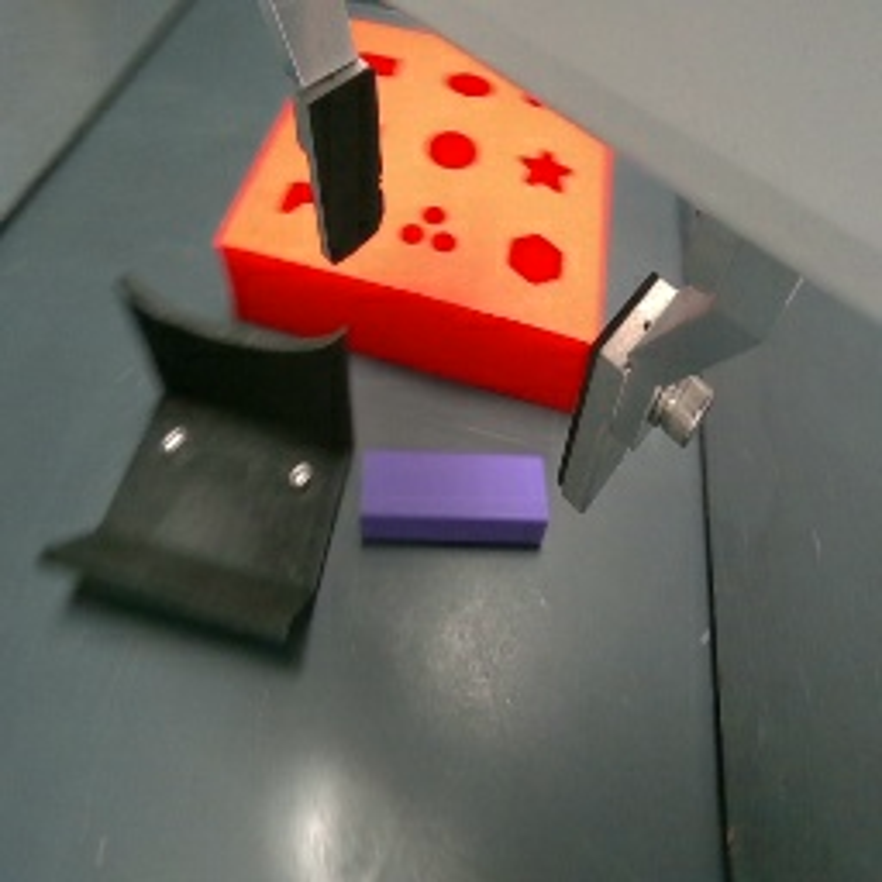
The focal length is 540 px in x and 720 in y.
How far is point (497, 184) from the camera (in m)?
0.359
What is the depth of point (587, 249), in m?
0.335
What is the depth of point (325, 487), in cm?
30.0
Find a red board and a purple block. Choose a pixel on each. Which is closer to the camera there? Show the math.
Red board: pixel (484, 267), depth ≈ 32.2 cm
Purple block: pixel (404, 494), depth ≈ 28.6 cm
Comparison: 28.6 < 32.2
Closer: purple block
